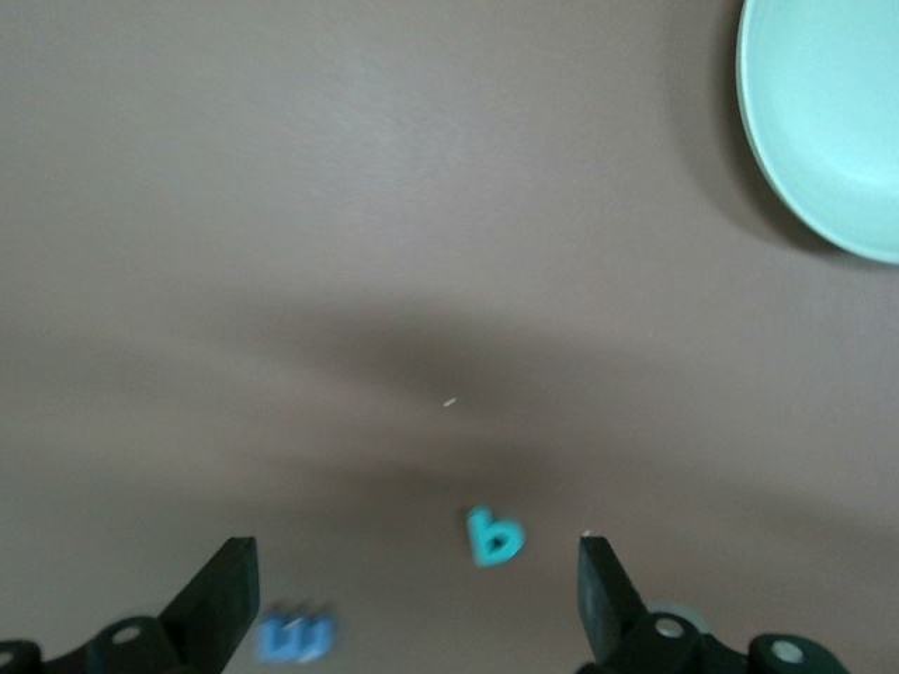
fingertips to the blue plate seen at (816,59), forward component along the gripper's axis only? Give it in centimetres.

11.7

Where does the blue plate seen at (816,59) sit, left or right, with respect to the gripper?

right

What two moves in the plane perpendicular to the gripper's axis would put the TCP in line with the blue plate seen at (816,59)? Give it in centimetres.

right by 18.7, up by 19.1

